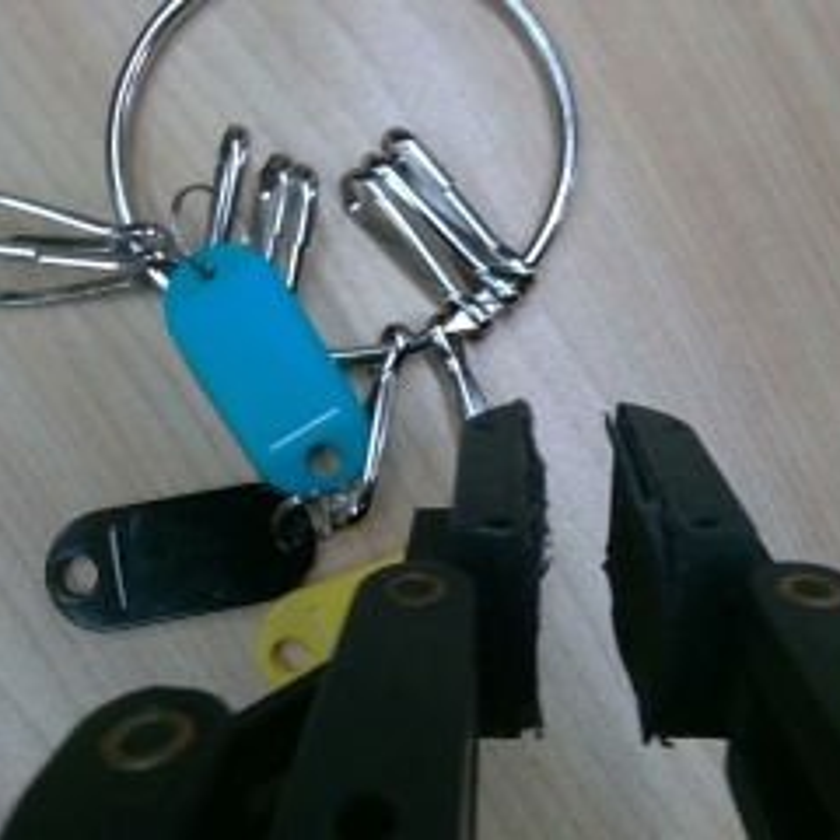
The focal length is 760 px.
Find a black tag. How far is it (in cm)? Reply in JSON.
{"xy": [176, 558], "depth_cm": 13.5}
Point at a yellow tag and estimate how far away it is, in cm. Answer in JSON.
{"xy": [316, 617], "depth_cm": 13.3}
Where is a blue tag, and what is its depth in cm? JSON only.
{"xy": [264, 376], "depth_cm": 13.2}
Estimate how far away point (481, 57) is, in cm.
15.1
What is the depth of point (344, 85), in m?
0.147
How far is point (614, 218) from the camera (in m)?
0.153
